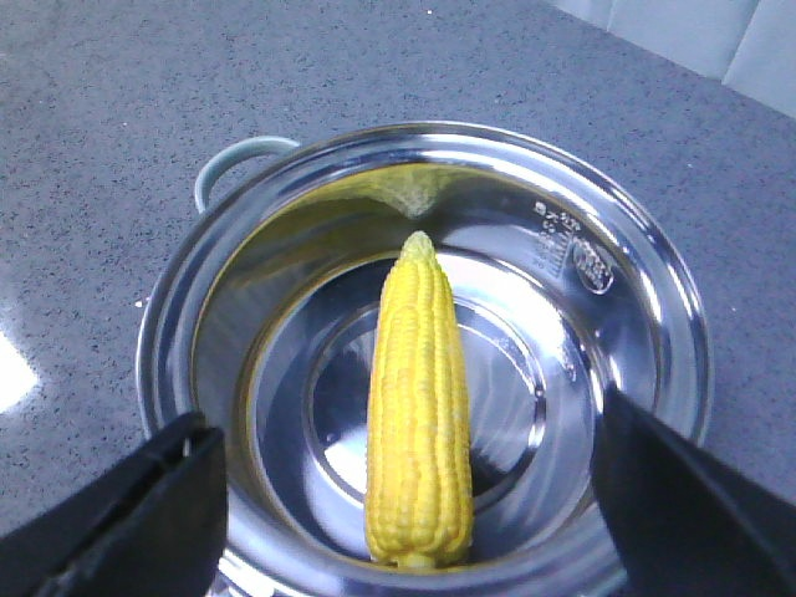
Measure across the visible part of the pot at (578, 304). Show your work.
True size ≈ 23.3 cm
Opposite edges: (137, 357), (710, 360)
Size in the image = sqrt((710 - 137)^2 + (360 - 357)^2) = 573 px
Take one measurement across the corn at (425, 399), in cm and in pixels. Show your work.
True size ≈ 4.7 cm
Opposite edges: (370, 399), (468, 399)
Size in the image = 468 - 370 = 98 px
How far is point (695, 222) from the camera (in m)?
0.449
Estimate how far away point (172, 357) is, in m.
0.261
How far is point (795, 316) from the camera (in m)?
0.405
